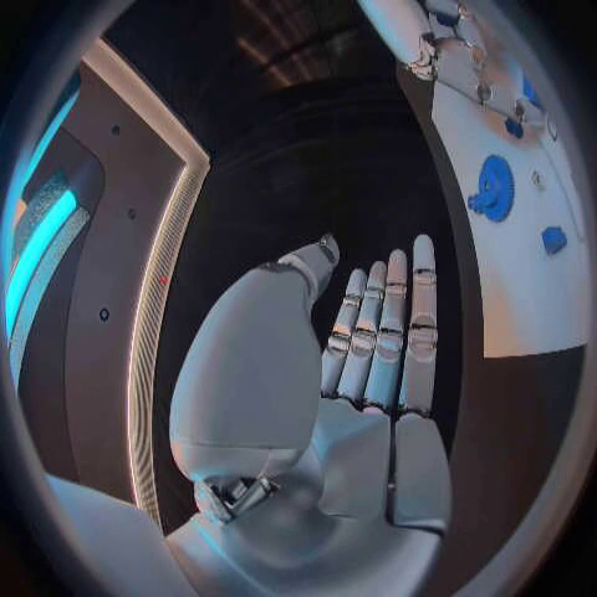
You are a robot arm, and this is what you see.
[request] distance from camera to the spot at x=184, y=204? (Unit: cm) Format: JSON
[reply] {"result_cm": 102.8}
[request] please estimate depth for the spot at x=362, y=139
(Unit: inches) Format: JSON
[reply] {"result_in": 24.5}
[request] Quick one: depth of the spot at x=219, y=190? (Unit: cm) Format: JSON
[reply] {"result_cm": 97.2}
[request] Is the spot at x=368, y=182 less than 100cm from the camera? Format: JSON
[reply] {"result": true}
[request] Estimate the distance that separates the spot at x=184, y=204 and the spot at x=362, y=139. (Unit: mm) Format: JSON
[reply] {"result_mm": 1240}
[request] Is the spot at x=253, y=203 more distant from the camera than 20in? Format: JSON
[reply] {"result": true}
